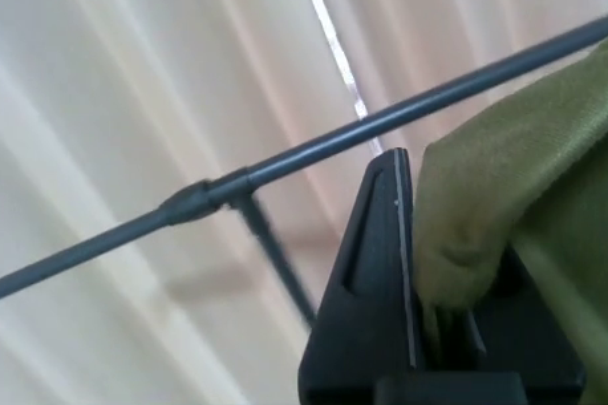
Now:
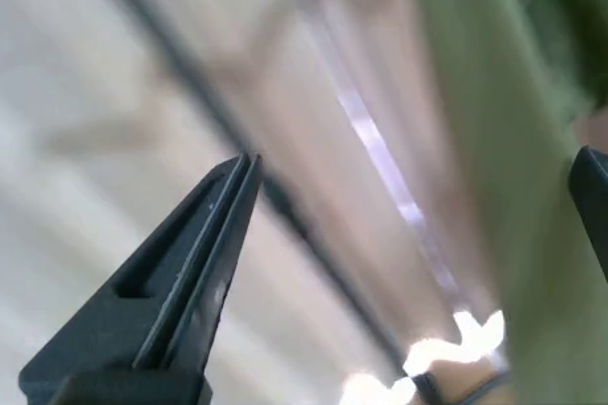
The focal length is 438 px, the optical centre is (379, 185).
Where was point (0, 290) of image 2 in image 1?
[99, 397]
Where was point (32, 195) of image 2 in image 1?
[144, 324]
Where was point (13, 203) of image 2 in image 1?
[129, 327]
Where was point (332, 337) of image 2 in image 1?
out of view
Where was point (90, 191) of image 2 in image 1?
[190, 329]
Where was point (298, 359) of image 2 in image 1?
out of view
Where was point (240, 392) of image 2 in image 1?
out of view
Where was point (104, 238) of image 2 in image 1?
[190, 366]
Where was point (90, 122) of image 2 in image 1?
[204, 273]
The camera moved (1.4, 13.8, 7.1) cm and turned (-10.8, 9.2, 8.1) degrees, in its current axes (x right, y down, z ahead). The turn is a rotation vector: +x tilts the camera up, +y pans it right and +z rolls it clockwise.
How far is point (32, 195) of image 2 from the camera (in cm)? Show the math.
In image 1: (144, 324)
Lens distortion: small
With the camera's turn undone = (144, 324) rotated by (10.8, -9.2, -8.1) degrees = (78, 285)
Disparity in y = 285 − 195 = 90 px
Pixels from centre = 285 − 185 = 100 px
Depth = (focal length × move down − pixels from centre × move ahead) ÷ disparity = (438 × 13.8 − 100 × 7.1) ÷ 90 = (6044.4 − 710) ÷ 90 = 5334.4 ÷ 90 = 59.3 cm
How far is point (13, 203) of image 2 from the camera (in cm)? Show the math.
In image 1: (129, 327)
Lens distortion: small
With the camera's turn undone = (129, 327) rotated by (10.8, -9.2, -8.1) degrees = (62, 290)
Disparity in y = 290 − 203 = 87 px
Pixels from centre = 290 − 185 = 105 px
Depth = (focal length × move down − pixels from centre × move ahead) ÷ disparity = (438 × 13.8 − 105 × 7.1) ÷ 87 = (6044.4 − 745.5) ÷ 87 = 5298.9 ÷ 87 = 60.9 cm
